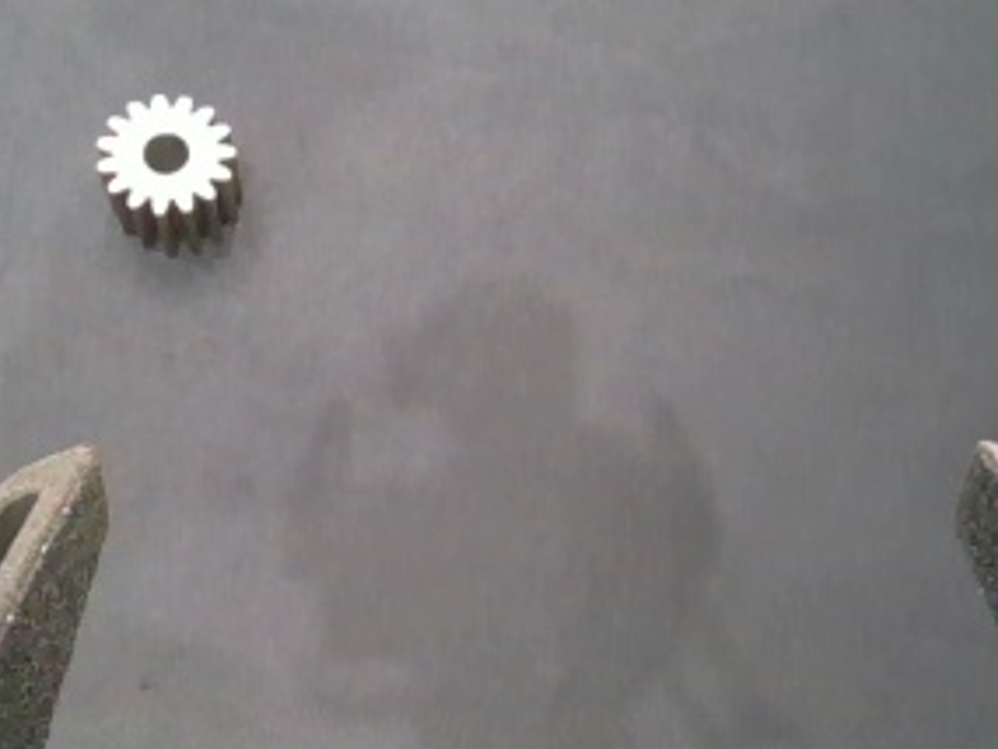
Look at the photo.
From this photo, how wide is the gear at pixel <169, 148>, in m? 0.041 metres
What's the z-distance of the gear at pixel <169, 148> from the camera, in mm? 357 millimetres
